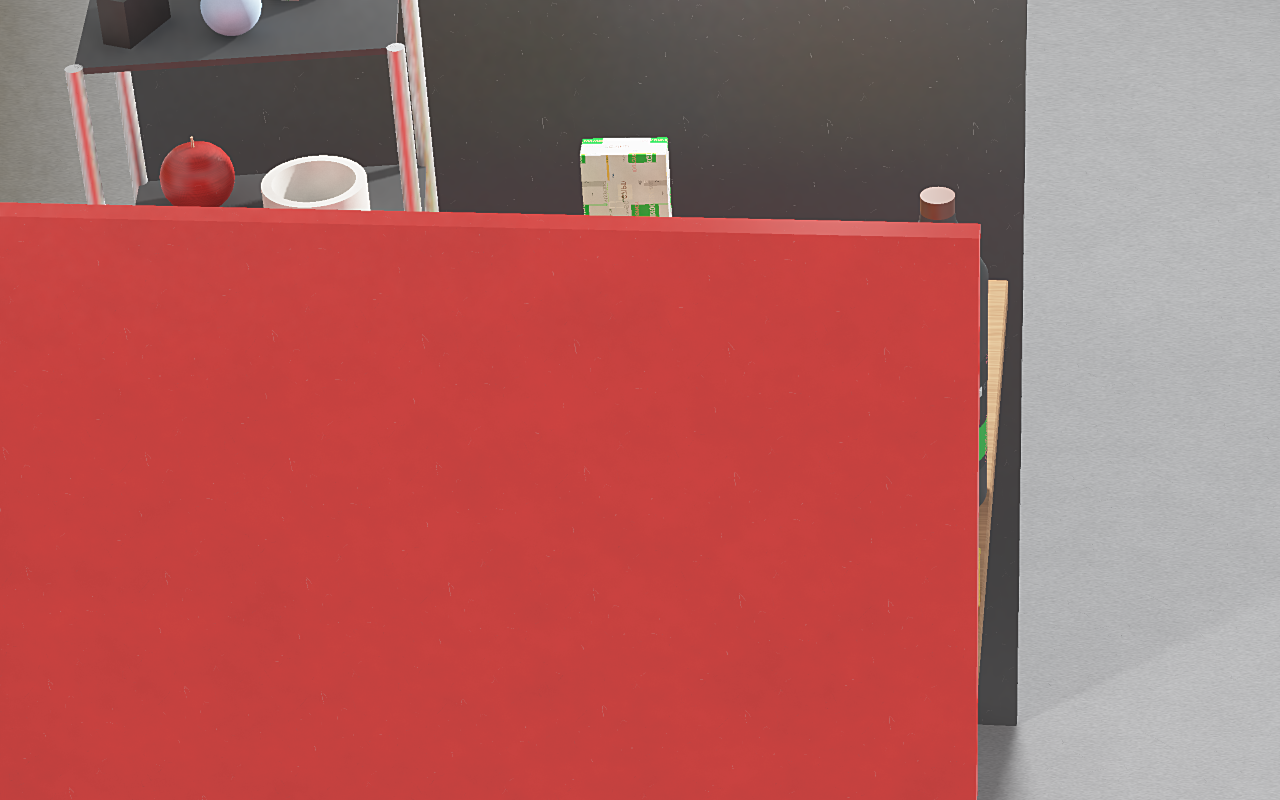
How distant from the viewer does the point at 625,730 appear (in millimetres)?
2493

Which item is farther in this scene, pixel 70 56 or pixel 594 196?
pixel 70 56

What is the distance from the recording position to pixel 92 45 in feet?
8.847

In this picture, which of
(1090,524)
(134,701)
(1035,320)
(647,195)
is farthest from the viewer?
(1035,320)

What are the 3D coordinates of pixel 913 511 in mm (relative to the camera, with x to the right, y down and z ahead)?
(199, 81, 2342)

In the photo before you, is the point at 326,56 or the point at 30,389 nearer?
the point at 30,389

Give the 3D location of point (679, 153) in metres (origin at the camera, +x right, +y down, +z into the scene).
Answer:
(0.042, -0.261, 3.401)

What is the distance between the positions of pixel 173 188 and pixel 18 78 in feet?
8.184

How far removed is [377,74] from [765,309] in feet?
4.014

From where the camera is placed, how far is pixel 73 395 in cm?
238.8

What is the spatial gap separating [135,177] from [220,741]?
0.656 meters

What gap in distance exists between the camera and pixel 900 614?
7.859 ft

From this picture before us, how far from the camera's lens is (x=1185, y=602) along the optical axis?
3.944 meters

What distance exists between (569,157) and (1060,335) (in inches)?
49.21

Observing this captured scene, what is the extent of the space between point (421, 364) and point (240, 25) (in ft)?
1.574

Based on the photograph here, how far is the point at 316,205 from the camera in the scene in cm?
284.1

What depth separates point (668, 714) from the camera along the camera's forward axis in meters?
2.478

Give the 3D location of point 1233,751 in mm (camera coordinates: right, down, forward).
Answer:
(683, 405, 3702)

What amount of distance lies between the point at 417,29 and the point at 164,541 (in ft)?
2.169

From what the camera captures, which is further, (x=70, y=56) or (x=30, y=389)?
(x=70, y=56)

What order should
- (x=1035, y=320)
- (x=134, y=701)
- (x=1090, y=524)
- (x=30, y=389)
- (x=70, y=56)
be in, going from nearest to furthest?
(x=30, y=389) < (x=134, y=701) < (x=1090, y=524) < (x=1035, y=320) < (x=70, y=56)

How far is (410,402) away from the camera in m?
2.350

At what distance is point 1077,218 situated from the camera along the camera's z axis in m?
4.736
